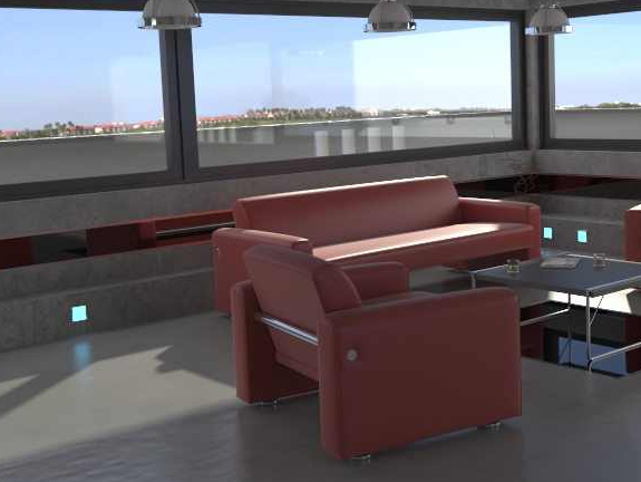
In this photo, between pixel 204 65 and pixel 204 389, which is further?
pixel 204 65

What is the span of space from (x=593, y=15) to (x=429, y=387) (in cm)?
654

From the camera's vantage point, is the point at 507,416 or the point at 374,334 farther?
the point at 507,416

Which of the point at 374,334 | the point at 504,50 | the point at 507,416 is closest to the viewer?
the point at 374,334

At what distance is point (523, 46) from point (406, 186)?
9.79ft

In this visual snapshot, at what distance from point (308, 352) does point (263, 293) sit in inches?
16.2

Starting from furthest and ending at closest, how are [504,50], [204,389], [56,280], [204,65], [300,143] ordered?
1. [504,50]
2. [300,143]
3. [204,65]
4. [56,280]
5. [204,389]

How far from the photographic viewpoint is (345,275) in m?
4.48

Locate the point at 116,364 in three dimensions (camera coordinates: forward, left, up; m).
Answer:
(6.32, 1.28, -0.77)

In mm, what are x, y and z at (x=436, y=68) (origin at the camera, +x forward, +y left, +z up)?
(9775, -1157, 1718)

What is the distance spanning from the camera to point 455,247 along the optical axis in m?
7.52

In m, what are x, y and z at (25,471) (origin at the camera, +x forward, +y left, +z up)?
(4.55, 1.33, -1.04)

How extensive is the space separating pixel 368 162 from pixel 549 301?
246cm

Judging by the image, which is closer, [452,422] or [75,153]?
[452,422]

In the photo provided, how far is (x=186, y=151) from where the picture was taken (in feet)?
26.4

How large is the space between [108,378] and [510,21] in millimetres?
6319

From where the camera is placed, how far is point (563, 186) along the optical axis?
10.3m

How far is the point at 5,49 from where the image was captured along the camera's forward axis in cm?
714

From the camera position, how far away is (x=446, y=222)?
857 centimetres

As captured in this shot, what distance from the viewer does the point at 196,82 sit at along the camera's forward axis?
8.12 meters

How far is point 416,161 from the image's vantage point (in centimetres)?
960

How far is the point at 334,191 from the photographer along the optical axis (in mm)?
7966

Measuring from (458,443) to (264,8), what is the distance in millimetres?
4921
